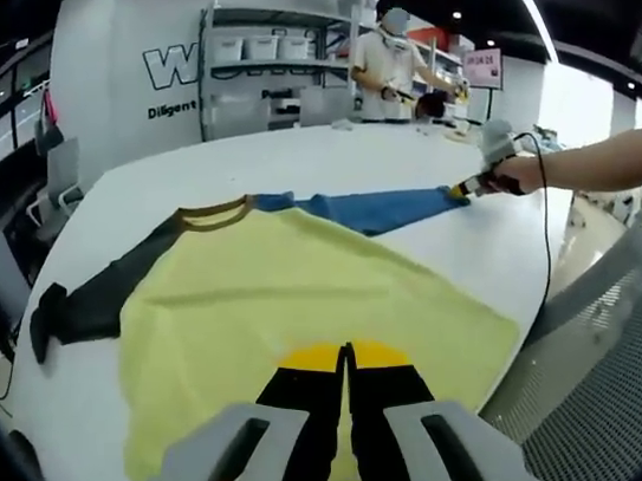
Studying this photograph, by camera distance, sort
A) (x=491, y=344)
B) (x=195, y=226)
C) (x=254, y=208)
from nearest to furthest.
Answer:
(x=491, y=344) → (x=195, y=226) → (x=254, y=208)

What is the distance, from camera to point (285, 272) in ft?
0.91

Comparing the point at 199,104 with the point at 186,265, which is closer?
the point at 186,265

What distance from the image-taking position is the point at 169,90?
1.85m

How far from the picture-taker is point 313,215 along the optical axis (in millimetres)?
386

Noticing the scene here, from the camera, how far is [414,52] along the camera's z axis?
125.4cm

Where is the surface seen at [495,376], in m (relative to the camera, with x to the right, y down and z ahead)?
(0.151, 0.123, 0.157)

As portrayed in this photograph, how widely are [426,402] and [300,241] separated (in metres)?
0.28

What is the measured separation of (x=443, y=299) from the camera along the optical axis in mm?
241

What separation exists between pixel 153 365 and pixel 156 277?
127 mm

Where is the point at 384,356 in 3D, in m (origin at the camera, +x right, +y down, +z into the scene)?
(0.025, 0.047, 0.091)

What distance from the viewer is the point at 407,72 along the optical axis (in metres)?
1.32

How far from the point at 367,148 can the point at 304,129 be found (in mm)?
475

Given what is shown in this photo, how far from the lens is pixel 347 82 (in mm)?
2864

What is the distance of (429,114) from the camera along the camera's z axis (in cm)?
176.5

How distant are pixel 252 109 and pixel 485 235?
1.99 meters

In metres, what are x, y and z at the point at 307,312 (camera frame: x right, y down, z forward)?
(-0.013, 0.068, 0.232)

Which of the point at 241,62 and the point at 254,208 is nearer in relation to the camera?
the point at 254,208

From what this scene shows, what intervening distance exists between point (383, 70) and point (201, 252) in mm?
1555

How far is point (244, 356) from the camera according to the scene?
0.19 m

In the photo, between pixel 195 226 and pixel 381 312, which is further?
pixel 195 226

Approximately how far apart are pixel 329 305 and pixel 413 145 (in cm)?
85.1

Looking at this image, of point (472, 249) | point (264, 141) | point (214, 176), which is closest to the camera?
point (472, 249)
